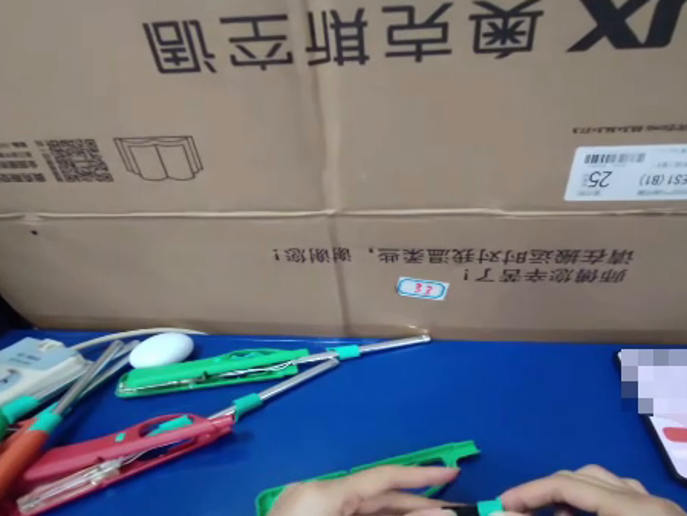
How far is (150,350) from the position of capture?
447 mm

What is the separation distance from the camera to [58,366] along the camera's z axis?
0.421m

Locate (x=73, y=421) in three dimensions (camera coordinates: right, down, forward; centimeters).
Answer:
(-21.6, 17.4, 38.5)

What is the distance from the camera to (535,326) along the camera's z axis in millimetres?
437

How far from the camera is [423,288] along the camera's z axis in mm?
424

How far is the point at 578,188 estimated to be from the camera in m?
0.345

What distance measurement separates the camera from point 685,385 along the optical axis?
1.233 ft

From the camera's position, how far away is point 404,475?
0.243 metres

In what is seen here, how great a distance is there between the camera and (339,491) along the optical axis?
219mm

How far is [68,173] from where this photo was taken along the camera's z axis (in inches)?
15.91

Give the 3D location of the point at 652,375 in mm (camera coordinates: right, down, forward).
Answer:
(259, 130, 384)

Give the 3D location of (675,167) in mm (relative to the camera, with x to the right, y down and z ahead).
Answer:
(220, -78, 327)

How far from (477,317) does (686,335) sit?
0.191 metres
